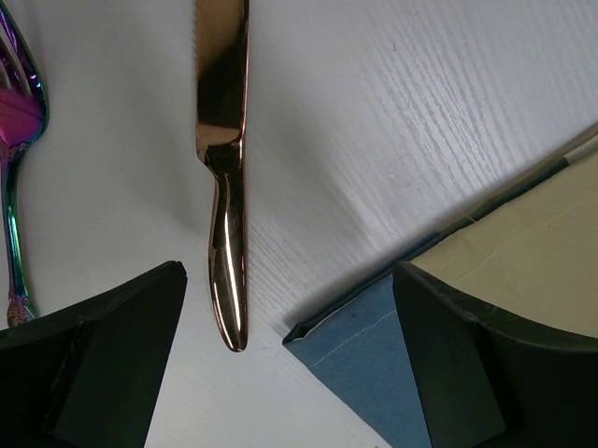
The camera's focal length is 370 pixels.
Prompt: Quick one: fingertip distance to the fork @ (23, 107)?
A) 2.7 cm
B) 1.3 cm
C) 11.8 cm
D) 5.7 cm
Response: C

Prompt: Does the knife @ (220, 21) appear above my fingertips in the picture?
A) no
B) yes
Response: B

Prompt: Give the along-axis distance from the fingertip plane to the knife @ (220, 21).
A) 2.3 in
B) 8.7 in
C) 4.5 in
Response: A

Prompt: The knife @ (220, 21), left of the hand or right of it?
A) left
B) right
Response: A

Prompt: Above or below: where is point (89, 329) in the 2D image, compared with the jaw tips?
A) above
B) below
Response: B

